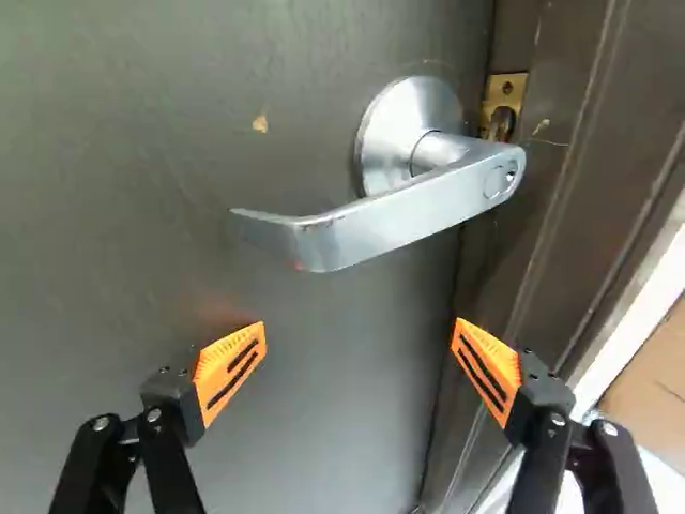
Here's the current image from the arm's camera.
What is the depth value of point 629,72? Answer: ~0.114 metres.
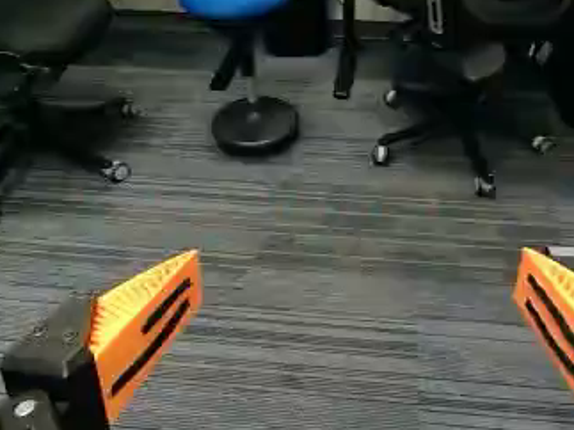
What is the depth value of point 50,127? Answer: ~1.649 metres.
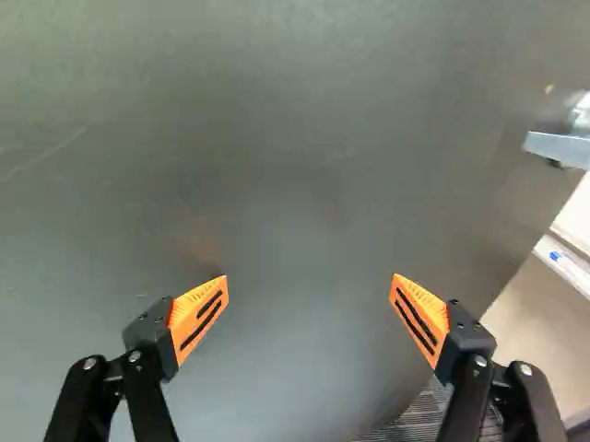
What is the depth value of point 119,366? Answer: ~0.102 metres.
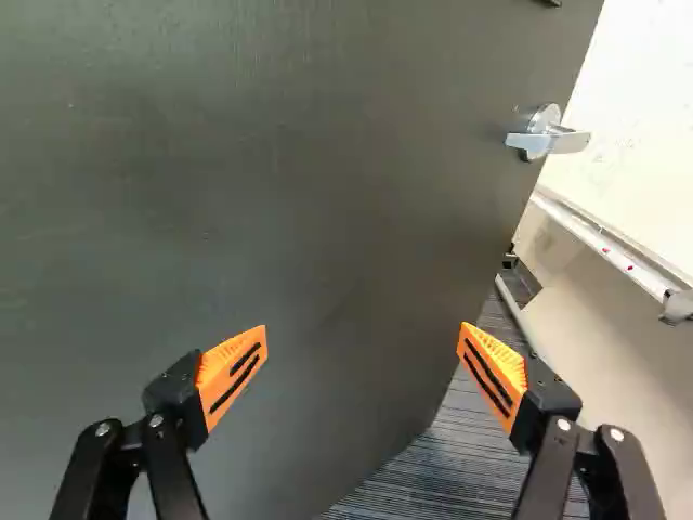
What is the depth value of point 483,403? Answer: ~1.080 metres.
